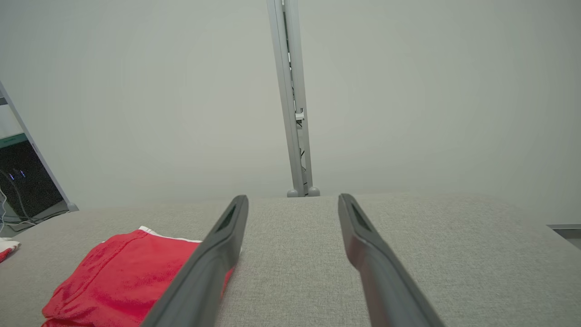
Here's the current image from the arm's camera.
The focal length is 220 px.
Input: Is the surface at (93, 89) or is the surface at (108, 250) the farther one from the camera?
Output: The surface at (93, 89).
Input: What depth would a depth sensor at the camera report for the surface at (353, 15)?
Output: 53.5 cm.
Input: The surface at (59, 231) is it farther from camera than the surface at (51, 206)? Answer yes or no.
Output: No.
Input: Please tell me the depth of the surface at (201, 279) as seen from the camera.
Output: 6.4 cm.
